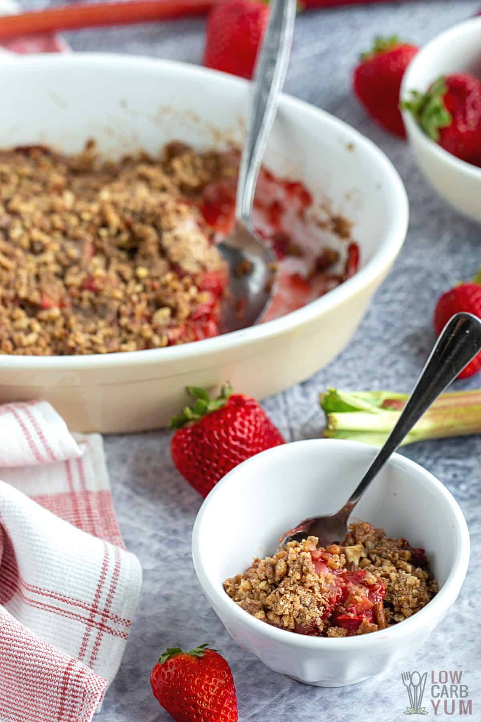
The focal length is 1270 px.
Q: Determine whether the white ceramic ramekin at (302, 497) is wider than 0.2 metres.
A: no
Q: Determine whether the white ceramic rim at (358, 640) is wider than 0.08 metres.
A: yes
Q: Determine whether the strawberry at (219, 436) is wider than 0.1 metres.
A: no
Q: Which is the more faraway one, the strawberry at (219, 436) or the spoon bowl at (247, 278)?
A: spoon bowl
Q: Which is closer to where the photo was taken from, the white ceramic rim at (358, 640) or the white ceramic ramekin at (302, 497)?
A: white ceramic rim
